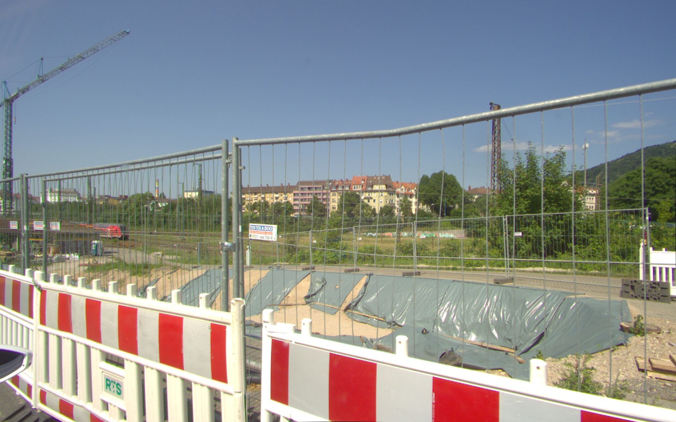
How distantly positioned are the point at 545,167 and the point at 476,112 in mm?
16544

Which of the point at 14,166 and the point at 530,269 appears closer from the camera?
the point at 530,269

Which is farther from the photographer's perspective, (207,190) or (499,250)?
(499,250)

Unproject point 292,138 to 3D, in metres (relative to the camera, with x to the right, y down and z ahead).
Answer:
(-0.27, -0.44, 2.00)

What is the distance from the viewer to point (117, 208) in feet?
11.0

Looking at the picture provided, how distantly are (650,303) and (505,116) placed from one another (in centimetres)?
862

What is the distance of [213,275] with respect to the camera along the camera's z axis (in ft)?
75.2

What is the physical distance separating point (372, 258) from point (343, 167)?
20.0 metres

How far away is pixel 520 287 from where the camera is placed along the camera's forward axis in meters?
9.40

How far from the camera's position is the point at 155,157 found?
266 cm

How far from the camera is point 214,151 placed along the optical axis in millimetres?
2345

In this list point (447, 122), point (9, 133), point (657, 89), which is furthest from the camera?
point (9, 133)

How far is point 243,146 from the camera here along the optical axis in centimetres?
217

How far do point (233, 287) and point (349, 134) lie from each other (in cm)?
1924

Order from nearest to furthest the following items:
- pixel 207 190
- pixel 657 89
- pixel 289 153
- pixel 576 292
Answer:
pixel 657 89 → pixel 289 153 → pixel 207 190 → pixel 576 292

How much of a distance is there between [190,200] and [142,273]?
2776 cm

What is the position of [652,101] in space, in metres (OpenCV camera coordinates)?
(1.07, -0.38, 1.18)

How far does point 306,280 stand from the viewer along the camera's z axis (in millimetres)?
15892

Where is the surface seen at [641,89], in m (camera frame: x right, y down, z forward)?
(1.09, -0.44, 1.24)

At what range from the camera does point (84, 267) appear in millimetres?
34663

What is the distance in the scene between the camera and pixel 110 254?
57.4m

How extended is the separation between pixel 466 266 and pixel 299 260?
1379 cm

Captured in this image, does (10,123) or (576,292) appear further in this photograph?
(10,123)
